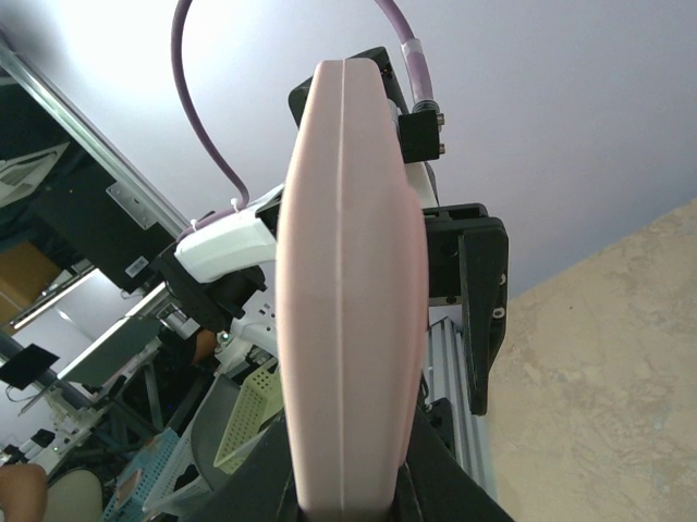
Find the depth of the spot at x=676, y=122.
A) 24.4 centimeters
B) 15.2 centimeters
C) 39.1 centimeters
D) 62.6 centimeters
D) 62.6 centimeters
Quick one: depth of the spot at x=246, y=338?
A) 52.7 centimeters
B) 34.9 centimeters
A) 52.7 centimeters
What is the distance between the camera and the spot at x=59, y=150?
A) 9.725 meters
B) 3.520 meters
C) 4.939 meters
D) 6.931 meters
B) 3.520 meters
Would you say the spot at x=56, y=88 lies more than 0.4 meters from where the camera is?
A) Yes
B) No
A) Yes
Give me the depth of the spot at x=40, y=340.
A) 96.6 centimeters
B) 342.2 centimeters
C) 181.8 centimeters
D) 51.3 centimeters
B) 342.2 centimeters
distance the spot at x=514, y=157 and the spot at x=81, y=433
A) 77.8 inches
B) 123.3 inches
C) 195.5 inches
B) 123.3 inches
